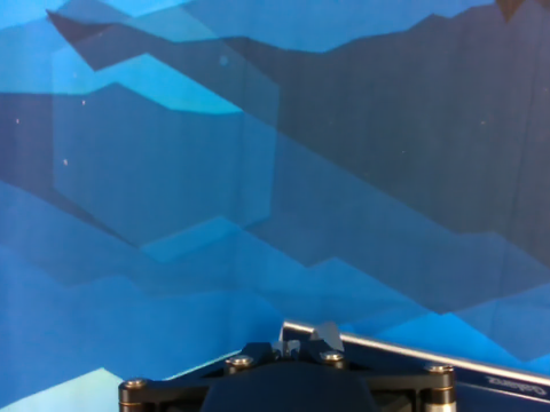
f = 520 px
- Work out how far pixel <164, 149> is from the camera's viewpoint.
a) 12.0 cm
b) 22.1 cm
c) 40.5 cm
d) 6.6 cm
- c
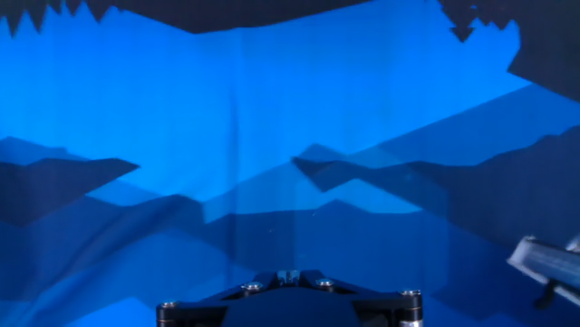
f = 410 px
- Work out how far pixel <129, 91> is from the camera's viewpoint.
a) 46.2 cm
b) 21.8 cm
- a
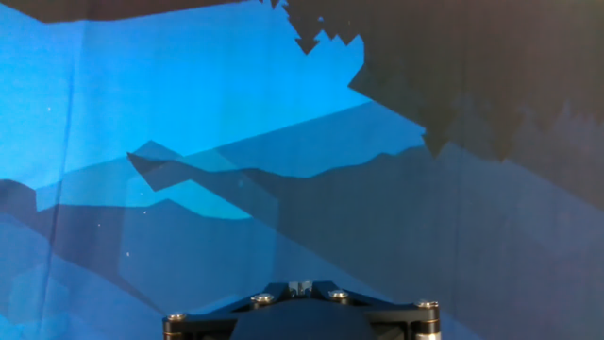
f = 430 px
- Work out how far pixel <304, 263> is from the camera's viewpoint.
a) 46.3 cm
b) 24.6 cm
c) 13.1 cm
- a
